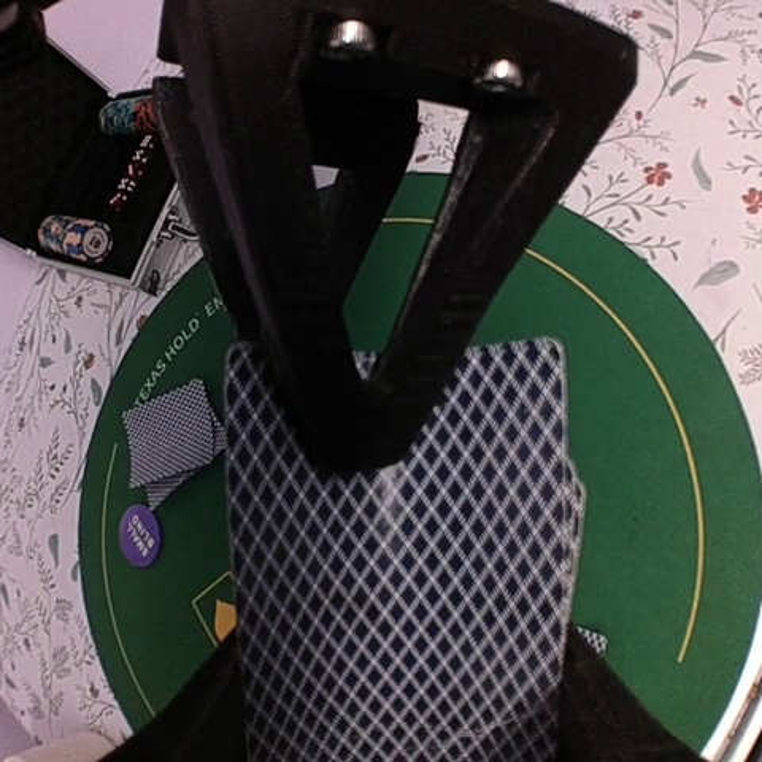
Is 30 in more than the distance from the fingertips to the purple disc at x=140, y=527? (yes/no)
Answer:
Yes.
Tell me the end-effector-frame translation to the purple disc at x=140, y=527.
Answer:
Left by 7.7 in, down by 6.7 in and forward by 8.3 in.
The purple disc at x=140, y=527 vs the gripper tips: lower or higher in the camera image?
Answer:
Higher.
